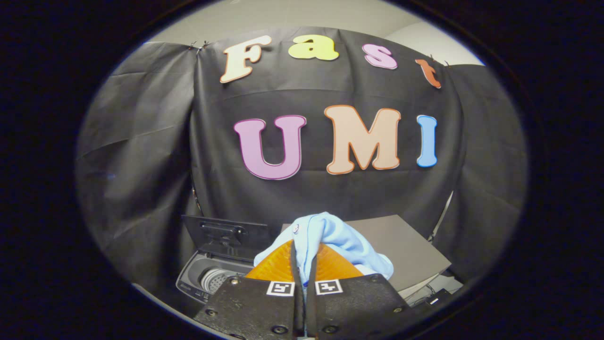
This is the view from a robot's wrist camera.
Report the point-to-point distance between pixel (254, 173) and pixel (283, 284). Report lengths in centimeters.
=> 62.7
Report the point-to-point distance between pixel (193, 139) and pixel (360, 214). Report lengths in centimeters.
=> 86.0
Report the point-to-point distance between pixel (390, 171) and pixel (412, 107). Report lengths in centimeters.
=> 36.6
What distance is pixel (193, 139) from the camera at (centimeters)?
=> 54.8
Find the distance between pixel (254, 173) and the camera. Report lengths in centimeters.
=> 64.7
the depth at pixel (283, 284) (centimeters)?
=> 6.2
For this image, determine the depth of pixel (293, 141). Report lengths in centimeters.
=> 58.4
